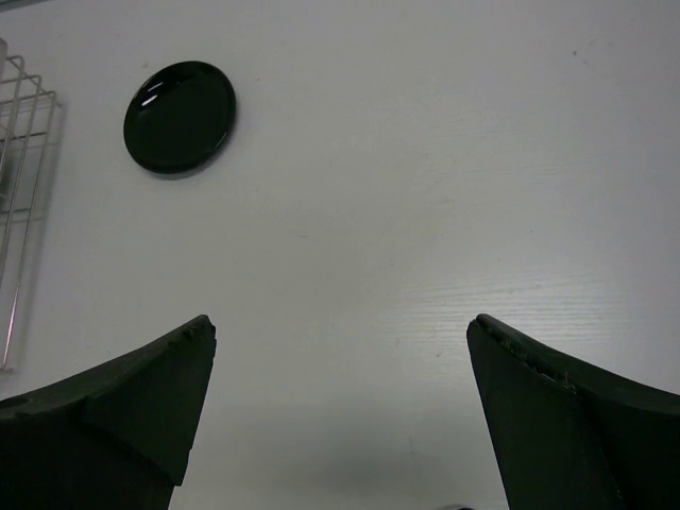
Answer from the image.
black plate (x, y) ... 179,117
